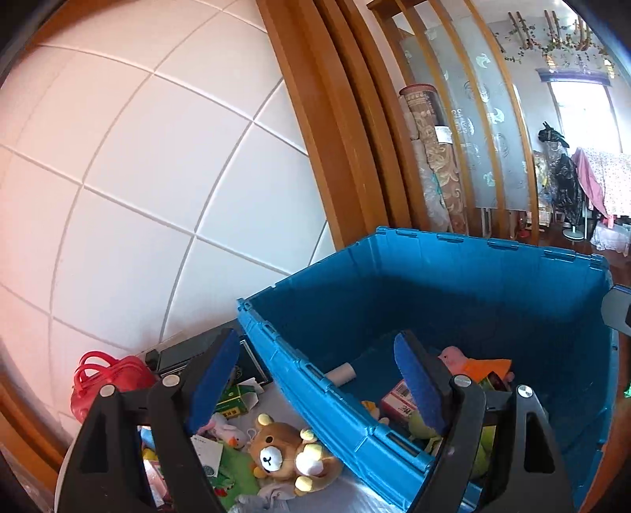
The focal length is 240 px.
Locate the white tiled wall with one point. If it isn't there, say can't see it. 138,178
